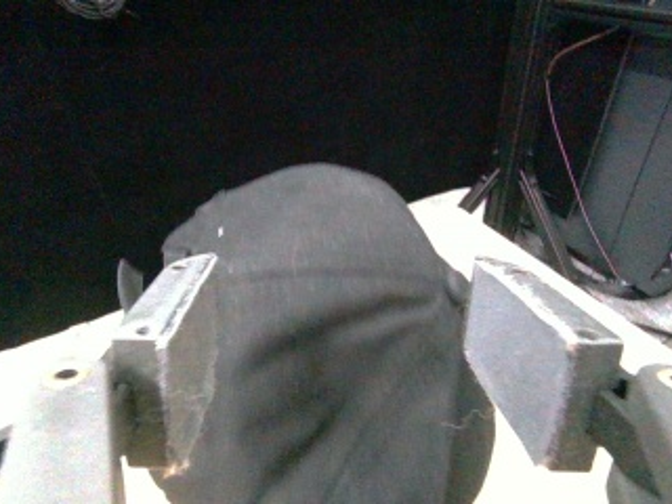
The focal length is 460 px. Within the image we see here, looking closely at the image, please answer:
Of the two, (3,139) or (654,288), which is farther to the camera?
(654,288)

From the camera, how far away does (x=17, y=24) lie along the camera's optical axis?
0.800m

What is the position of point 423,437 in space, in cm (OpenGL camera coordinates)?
(3.1, -6.6, -16.5)

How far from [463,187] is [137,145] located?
103.0 cm

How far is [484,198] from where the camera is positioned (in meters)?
1.494

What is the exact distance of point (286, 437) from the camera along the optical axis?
0.510ft

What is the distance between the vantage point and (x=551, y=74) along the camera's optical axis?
1.291m

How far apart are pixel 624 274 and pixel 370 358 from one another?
1460mm

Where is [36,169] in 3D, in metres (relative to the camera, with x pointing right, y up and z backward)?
(-0.662, 0.184, -0.950)

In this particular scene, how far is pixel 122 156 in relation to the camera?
3.338 ft

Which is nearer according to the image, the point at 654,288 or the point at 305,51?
the point at 305,51

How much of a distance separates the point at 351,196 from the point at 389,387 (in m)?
0.076

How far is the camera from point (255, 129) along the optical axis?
3.685ft

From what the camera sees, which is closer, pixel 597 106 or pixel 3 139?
pixel 3 139

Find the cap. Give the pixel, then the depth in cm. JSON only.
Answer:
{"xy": [326, 316], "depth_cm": 15.6}

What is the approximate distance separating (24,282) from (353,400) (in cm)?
120.4

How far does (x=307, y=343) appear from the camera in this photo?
0.509 ft

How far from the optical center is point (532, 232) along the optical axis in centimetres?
156.7
